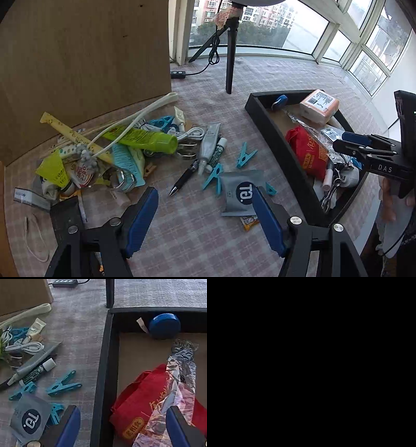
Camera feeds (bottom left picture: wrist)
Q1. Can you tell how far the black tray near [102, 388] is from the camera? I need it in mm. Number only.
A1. 219

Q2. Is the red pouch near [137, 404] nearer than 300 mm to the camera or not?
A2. yes

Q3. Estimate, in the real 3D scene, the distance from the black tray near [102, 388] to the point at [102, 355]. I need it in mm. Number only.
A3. 47

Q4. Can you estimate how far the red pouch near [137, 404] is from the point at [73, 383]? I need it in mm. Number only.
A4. 116

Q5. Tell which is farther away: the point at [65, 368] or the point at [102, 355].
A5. point at [65, 368]

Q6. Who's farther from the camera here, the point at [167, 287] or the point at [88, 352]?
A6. point at [167, 287]

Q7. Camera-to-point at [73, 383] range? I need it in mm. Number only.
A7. 282

